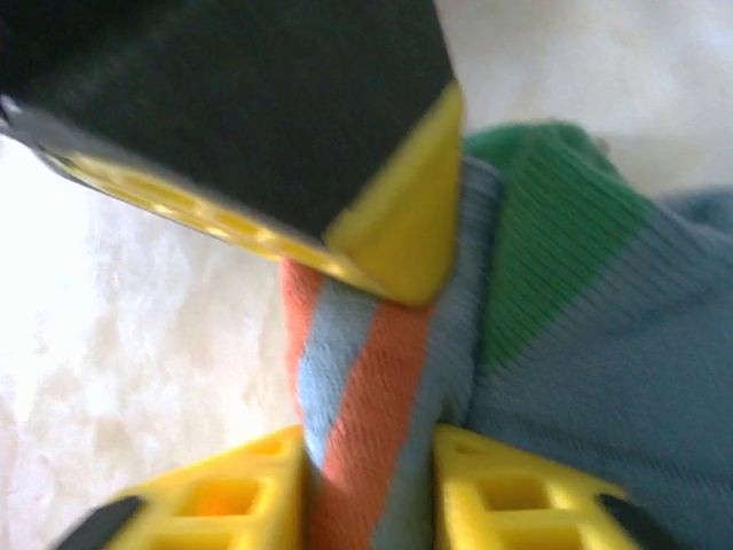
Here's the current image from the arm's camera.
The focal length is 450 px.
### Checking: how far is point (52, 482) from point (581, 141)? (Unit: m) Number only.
0.182

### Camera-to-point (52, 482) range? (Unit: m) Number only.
0.146

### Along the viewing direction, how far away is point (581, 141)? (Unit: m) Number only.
0.089

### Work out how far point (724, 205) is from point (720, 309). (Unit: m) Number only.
0.023

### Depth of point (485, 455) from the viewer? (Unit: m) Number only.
0.078

